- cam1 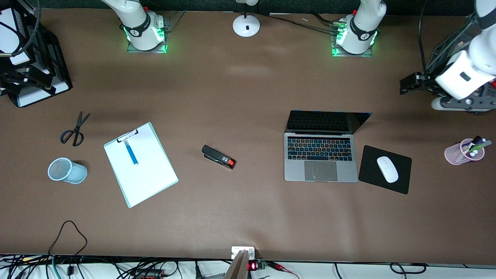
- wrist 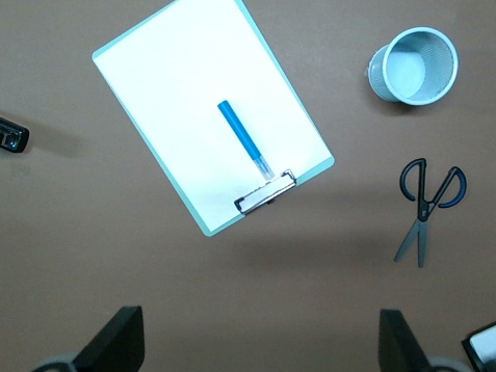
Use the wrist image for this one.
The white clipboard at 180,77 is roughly 8.7 in across.
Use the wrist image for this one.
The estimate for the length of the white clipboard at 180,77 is 12.2 in.
